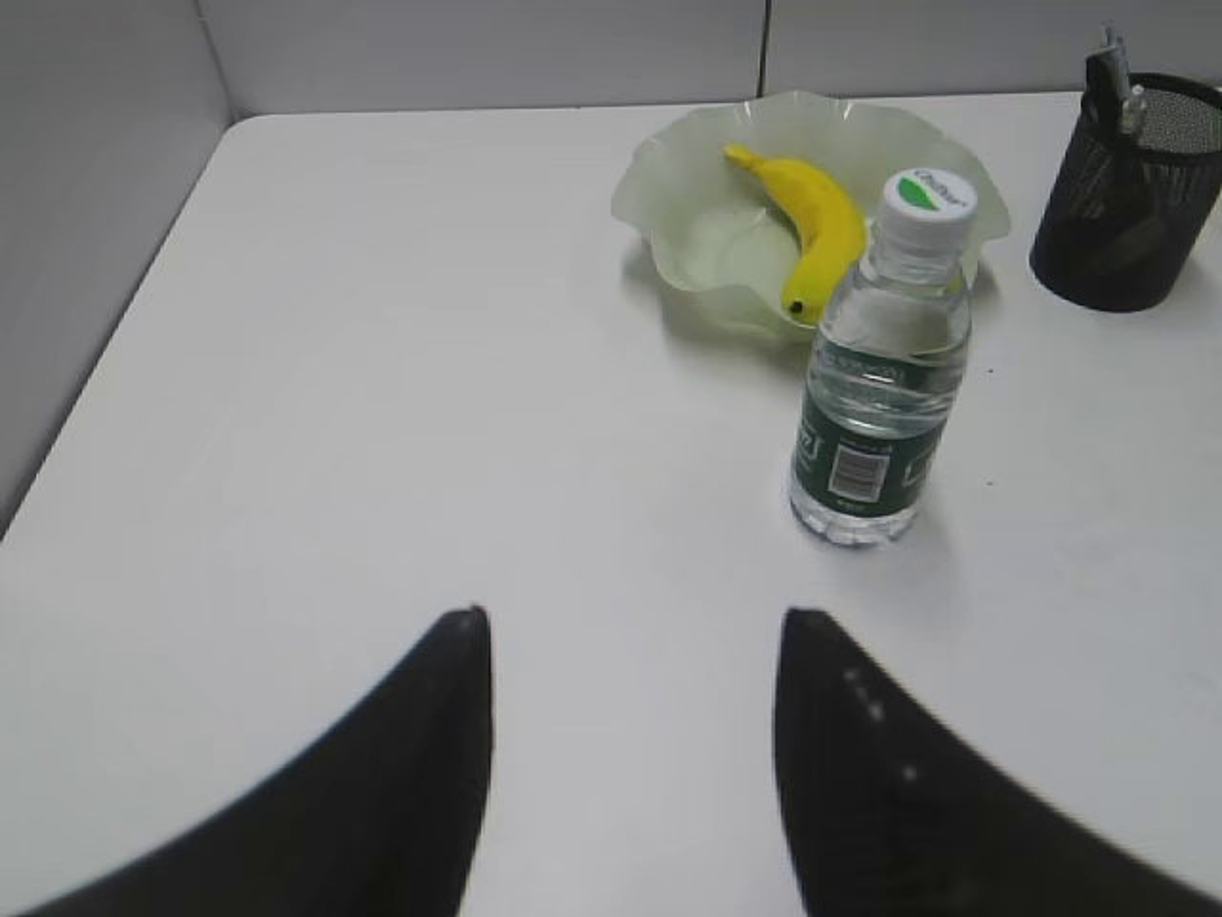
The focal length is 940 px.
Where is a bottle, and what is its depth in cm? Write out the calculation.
Pixel: (888, 358)
Endpoints: (818, 337), (961, 376)
Apparent span = sqrt((961 - 818)**2 + (376 - 337)**2) = 148 px
Physical span ~ 5.5 cm
Depth = focal length * physical span / apparent span = 940 * 5.5 / 148 = 34.9 cm
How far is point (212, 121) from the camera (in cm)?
68.0
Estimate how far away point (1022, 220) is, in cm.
58.9
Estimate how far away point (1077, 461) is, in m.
0.456
